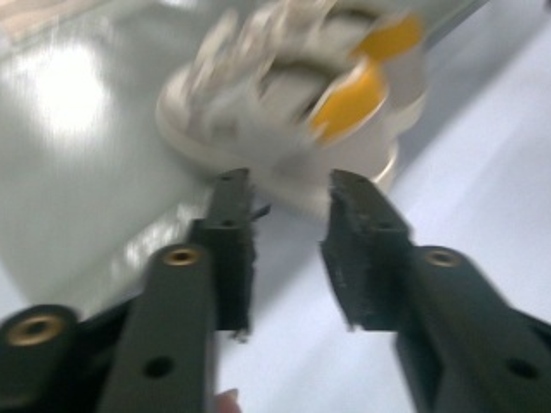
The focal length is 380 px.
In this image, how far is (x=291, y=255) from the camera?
0.678 ft

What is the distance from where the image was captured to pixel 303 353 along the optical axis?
0.178 m

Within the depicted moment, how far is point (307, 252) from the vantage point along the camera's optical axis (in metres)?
0.208

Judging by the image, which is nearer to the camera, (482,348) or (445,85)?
(482,348)

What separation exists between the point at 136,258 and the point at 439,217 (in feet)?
0.569

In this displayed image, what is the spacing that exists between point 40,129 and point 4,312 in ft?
0.438

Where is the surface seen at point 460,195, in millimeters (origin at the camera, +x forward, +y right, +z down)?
(227, 111, -7)

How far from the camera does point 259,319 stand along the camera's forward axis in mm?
188

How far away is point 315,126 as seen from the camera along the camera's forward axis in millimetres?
155

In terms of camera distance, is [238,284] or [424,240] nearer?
[238,284]

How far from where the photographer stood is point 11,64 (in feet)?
0.989

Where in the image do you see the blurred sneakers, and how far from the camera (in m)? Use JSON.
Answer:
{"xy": [298, 95], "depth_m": 0.163}

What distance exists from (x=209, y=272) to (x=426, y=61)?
0.294 metres

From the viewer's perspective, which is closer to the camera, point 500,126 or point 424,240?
point 424,240

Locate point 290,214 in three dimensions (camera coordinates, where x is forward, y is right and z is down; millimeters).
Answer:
(222, 8, 5)

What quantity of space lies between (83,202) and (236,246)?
180 mm

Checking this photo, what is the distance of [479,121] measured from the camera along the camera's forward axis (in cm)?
26.1

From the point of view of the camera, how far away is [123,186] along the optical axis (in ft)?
0.759
